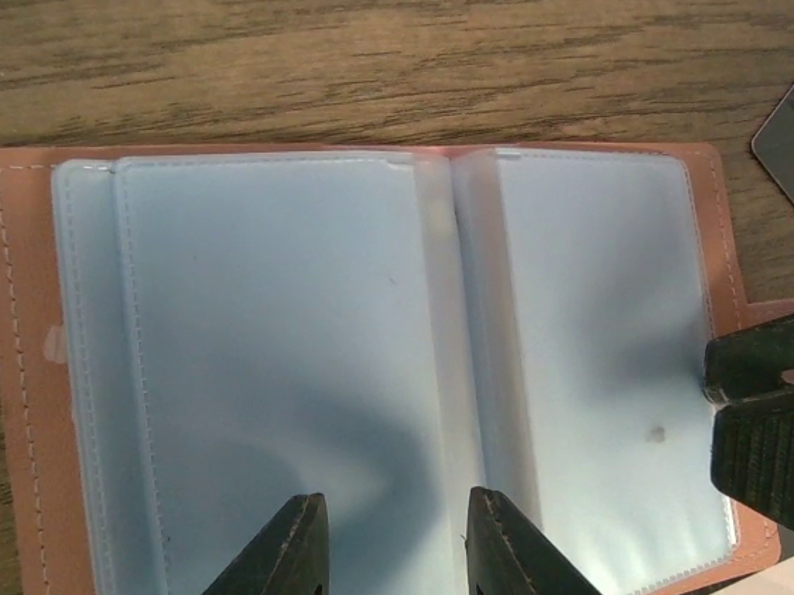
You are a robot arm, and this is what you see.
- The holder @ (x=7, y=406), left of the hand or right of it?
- left
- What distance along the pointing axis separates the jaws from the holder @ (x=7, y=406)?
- ~0.7 centimetres
